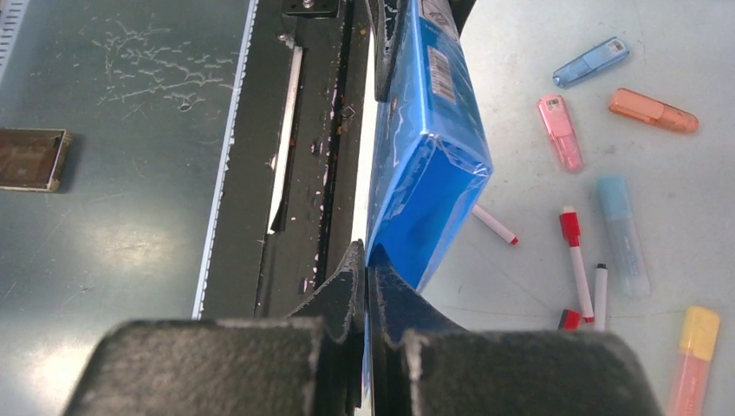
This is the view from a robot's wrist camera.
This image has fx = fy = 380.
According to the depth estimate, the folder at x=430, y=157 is 80 mm from the camera.
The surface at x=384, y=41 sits 156 mm from the camera.
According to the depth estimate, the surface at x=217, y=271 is 401 mm from the camera.
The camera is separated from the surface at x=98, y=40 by 501 mm.
